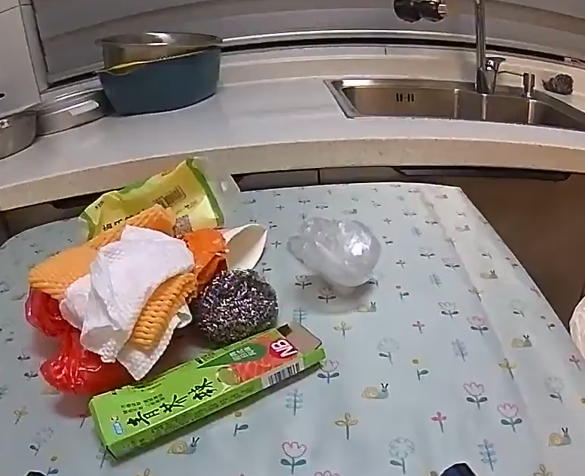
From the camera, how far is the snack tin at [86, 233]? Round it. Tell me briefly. No snack tin in view, so I can't say.
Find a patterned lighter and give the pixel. The camera can't see the patterned lighter from here.
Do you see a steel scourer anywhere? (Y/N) Y.
